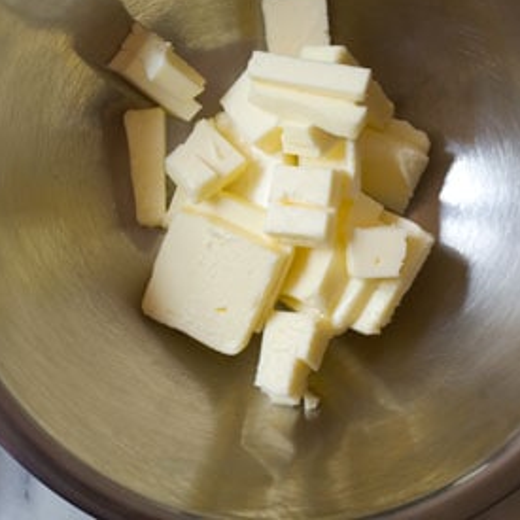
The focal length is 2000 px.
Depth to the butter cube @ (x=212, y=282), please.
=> about 63.7 centimeters
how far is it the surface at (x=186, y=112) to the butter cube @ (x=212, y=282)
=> about 6.2 centimeters
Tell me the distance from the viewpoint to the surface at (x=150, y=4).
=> about 66.4 centimeters
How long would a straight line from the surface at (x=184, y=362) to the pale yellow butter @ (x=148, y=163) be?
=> about 6.7 centimeters
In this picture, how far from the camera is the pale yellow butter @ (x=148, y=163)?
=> about 66.4 centimeters
